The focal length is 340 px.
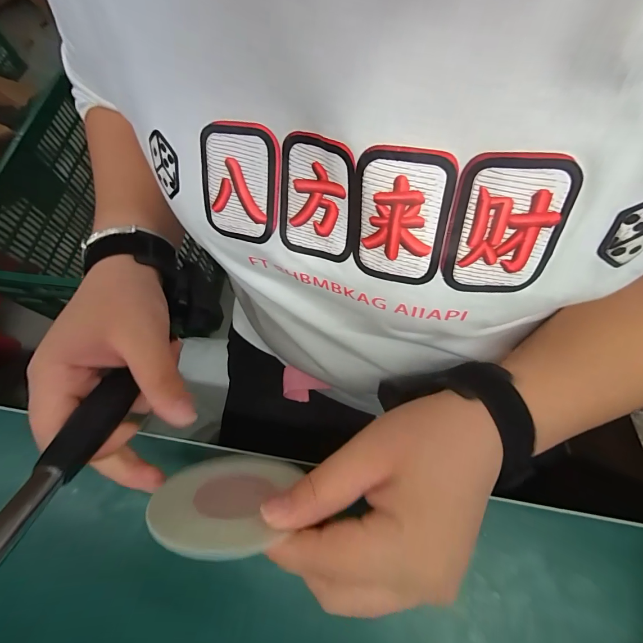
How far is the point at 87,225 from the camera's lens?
3.537 feet

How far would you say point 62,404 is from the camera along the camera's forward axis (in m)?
0.183

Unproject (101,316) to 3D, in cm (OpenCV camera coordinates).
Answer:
(-13.3, -0.3, 20.5)

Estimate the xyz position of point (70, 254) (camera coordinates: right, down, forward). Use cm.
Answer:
(-76.6, -20.3, 103.8)

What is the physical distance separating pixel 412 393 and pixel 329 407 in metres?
0.234

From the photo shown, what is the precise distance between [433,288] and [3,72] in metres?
2.162

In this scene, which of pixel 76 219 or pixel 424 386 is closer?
pixel 424 386

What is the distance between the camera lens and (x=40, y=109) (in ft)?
2.909

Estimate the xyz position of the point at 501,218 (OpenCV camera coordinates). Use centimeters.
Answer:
(7.0, -4.0, 13.3)

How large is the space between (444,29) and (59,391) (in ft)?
0.780

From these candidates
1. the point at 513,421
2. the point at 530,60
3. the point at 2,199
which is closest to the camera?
the point at 530,60

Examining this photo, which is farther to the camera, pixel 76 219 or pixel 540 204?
pixel 76 219

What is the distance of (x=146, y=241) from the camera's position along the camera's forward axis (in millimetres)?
249

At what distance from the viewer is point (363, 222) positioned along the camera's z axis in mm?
152

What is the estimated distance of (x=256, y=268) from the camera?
0.206 metres

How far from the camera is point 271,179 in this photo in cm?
16.7

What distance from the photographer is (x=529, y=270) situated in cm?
14.3

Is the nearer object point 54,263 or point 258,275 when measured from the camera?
point 258,275

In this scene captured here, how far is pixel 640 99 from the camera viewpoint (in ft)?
0.350

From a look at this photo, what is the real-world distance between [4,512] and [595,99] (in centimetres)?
26.4

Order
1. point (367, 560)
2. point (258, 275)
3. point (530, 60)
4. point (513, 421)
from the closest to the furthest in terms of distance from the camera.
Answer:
point (530, 60) < point (367, 560) < point (513, 421) < point (258, 275)

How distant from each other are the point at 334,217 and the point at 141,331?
0.136 metres

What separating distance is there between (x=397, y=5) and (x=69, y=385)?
0.228 m
